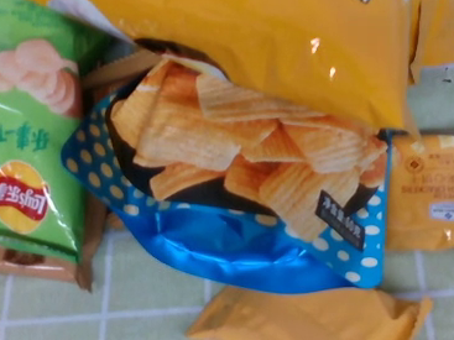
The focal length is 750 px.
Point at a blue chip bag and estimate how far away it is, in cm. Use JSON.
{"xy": [214, 234], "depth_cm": 30.1}
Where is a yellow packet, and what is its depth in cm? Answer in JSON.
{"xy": [448, 178], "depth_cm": 32.2}
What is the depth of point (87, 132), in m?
0.307
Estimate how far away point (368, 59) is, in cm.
23.4
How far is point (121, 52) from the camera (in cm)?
39.3
